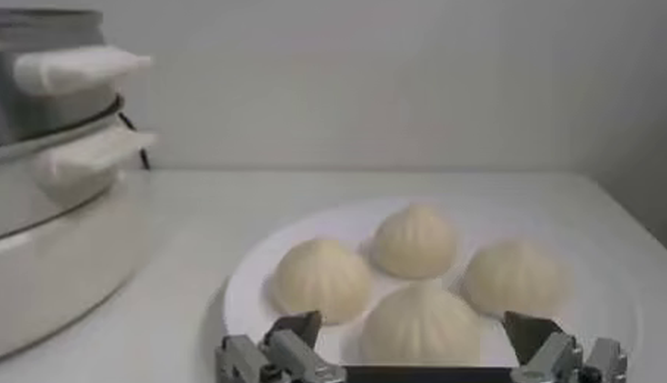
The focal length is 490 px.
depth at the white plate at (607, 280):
14.7 inches
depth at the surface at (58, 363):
13.8 inches
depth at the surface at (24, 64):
12.6 inches
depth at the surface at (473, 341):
11.6 inches
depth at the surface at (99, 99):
15.5 inches
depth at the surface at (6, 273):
13.2 inches
